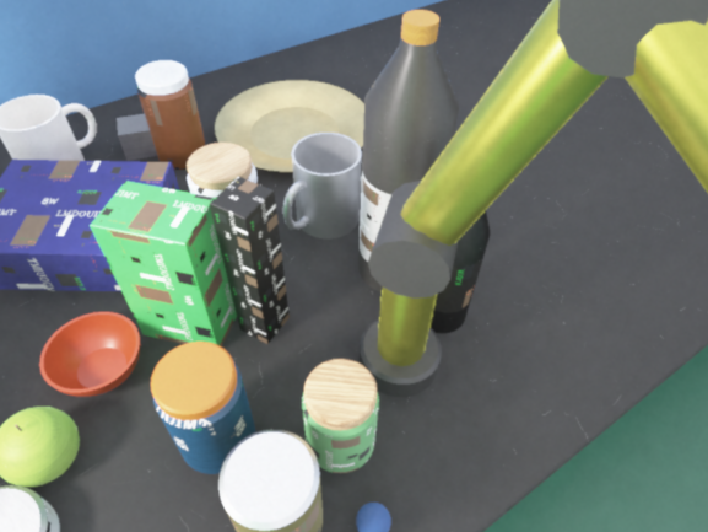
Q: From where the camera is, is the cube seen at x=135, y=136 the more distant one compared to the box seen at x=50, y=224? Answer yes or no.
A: yes
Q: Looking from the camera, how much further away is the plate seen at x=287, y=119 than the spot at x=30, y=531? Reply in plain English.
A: The gap is 0.44m.
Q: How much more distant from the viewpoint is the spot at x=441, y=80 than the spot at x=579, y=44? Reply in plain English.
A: 0.21m, approximately.
